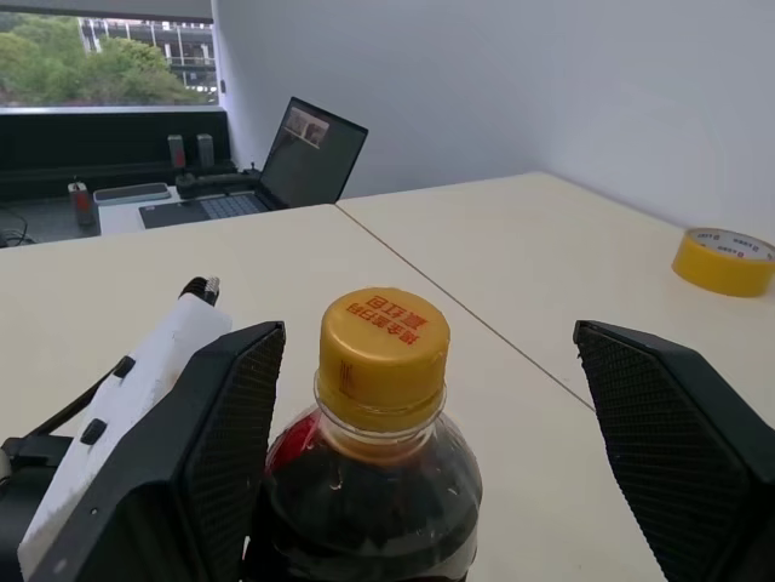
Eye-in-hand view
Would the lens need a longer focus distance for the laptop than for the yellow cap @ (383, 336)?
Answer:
yes
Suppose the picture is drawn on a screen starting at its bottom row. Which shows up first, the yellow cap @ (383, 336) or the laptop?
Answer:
the yellow cap
